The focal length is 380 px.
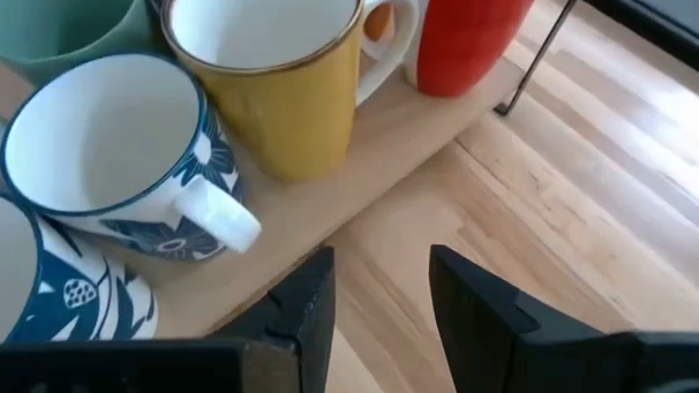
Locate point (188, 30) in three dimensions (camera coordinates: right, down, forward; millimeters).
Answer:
(-75, -77, 174)

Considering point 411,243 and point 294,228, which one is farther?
point 411,243

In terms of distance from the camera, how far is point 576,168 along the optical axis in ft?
1.026

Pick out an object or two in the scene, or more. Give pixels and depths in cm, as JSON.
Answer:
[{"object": "blue-flowered mug", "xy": [100, 151], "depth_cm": 17.5}]

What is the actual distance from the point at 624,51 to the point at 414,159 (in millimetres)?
272

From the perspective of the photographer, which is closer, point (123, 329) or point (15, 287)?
point (15, 287)

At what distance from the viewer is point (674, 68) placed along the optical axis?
35.6 cm

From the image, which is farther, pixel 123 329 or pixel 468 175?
pixel 468 175

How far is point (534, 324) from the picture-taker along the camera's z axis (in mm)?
62

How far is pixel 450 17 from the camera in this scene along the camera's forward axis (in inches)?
8.30

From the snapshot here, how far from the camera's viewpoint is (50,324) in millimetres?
136

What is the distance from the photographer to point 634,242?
28.4 cm

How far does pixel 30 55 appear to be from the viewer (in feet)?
0.698

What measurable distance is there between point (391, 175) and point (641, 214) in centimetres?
20.6

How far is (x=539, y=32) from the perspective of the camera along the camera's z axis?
1.245 ft

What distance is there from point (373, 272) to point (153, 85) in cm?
18.8

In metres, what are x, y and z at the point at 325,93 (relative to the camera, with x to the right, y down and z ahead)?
(-0.011, -0.050, 0.182)

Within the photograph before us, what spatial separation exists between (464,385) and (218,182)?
0.139 metres
